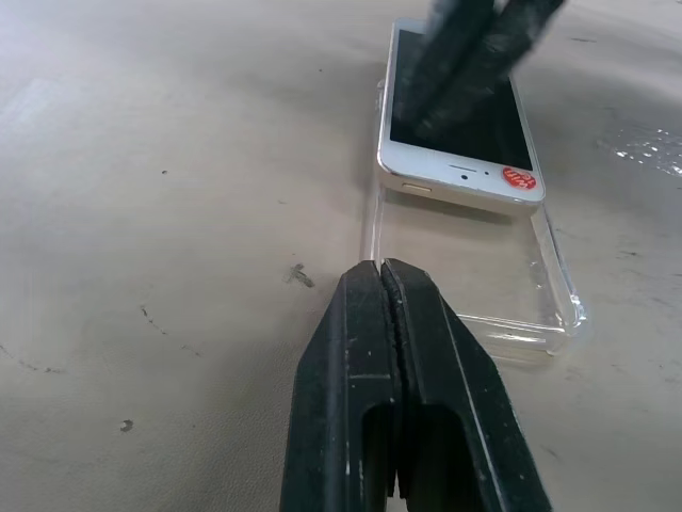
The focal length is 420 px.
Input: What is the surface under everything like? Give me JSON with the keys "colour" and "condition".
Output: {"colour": "pale greyish beige", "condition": "scuffed, with dark specks and marks"}
Input: What's the depth of the surface at (667,349) in this frame? I need it in centimeters.
Output: 11.3
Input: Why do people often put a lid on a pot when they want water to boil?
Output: A lid keeps heat and steam in, so the water boils faster.
Input: Tell me how far into the scene the surface at (432,301) sits, measured from the camera. I need it in centimeters.
Output: 7.3
Input: Give the range difference of the surface at (521,147) relative to the surface at (458,277). I need it in centimeters.
Output: 2.6
Input: How far would I have to move to get from the red sticker at (518,178) to the surface at (447,61) in a straight line? I need it in centimeters.
Output: 4.3
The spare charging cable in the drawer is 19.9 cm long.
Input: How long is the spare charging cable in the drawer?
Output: The spare charging cable is 19.9 cm long.
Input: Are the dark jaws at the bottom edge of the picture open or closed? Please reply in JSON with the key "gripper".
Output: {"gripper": "closed"}
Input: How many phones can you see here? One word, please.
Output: One
